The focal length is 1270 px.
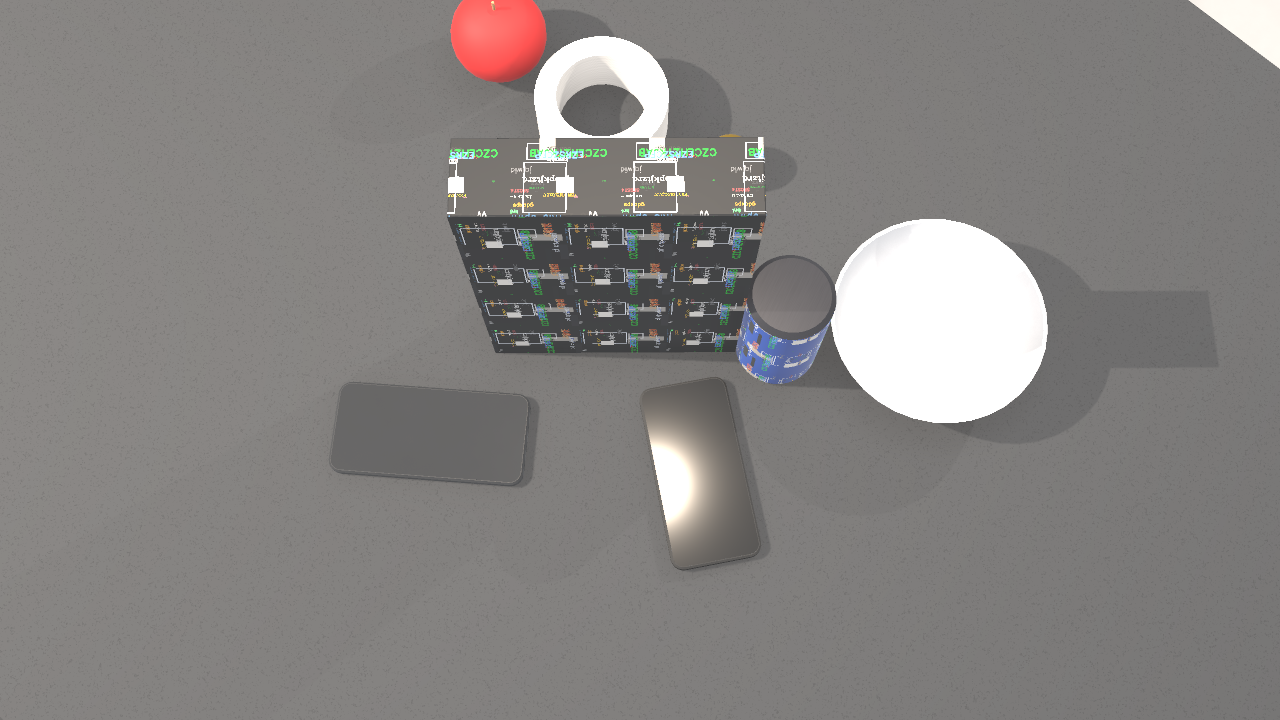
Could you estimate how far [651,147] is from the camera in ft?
2.602

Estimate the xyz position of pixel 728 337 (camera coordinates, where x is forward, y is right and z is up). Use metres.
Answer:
(1.005, 0.070, 0.018)

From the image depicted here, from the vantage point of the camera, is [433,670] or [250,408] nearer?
[433,670]

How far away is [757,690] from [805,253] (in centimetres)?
35.9

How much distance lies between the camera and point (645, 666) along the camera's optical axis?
966mm

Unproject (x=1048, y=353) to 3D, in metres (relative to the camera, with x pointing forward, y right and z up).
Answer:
(1.041, 0.334, 0.005)

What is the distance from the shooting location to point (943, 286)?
1052 millimetres

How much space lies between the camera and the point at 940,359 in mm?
1035

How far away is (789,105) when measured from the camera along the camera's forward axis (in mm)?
1109

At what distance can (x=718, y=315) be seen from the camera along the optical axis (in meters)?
0.955

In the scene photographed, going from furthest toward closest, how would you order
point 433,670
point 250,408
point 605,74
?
point 605,74 → point 250,408 → point 433,670

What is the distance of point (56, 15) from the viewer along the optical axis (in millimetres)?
1137

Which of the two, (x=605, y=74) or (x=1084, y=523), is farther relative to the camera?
(x=605, y=74)

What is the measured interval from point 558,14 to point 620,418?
377 millimetres

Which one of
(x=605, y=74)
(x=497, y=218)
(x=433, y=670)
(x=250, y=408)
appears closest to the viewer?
(x=497, y=218)

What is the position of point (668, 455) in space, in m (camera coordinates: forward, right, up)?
(1.007, 0.023, -0.076)

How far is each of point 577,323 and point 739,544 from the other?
212mm

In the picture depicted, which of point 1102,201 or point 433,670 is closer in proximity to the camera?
point 433,670

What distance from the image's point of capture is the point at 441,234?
42.23 inches

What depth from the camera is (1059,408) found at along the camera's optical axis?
1.027m

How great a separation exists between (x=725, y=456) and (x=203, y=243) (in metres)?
0.473

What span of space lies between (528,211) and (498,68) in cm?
32.9

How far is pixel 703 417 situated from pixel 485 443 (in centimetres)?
17.5
